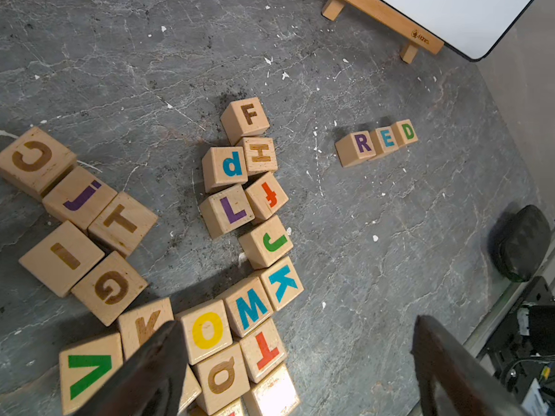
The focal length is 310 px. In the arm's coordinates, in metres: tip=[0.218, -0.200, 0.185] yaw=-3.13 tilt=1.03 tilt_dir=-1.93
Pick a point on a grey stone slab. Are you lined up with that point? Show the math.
Grey stone slab: at (45, 46)
Where the gripper would land, going straight down: (175, 332)
Error right in the picture ≈ -0.130 m
Error up in the picture ≈ 0.187 m
Picture right, in the arm's axes = (cos(yaw), sin(yaw)) = (cos(-3.13), sin(-3.13)) = (-1.000, -0.012)
Picture up, in the arm's axes = (-sin(yaw), cos(yaw)) = (0.012, -1.000)
Move = error right · picture right + error up · picture up = -0.130 · (-1.000, -0.012) + 0.187 · (0.012, -1.000) = (0.132, -0.185) m
New position = tip + move = (0.218, -0.200) + (0.132, -0.185) = (0.350, -0.385) m
Distance to move = √(0.132² + (-0.185)²) = 0.227 m
Lined up (within 0.02 m)? 0.227 ≥ 0.02, so no
